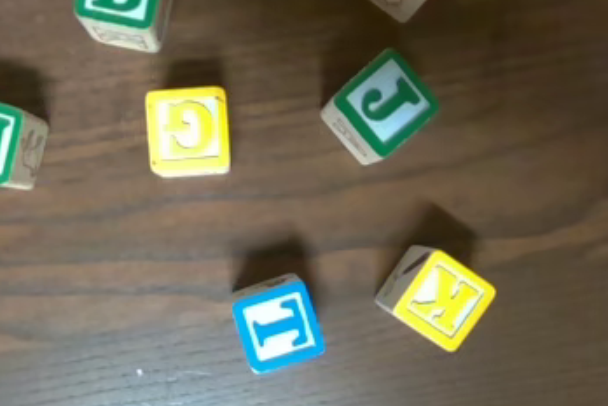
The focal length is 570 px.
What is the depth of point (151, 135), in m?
0.213
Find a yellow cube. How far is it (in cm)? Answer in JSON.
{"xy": [187, 111], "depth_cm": 21.1}
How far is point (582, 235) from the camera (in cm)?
24.6
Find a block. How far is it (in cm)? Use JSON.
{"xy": [381, 107], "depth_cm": 21.1}
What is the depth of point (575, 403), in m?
0.254
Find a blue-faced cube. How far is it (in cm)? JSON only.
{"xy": [273, 310], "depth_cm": 21.9}
